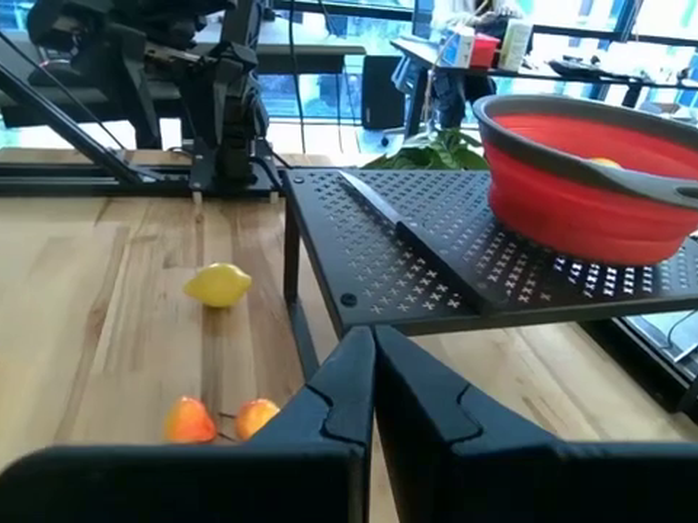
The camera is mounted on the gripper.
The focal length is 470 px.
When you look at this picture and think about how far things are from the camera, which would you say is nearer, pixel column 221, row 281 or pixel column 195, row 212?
pixel column 221, row 281
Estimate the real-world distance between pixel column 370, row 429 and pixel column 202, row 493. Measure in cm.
3.2cm
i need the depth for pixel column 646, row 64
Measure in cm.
279.7cm
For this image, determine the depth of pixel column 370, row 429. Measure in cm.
6.3cm
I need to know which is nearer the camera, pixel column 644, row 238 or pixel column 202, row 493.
pixel column 202, row 493
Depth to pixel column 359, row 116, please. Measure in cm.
363.0cm
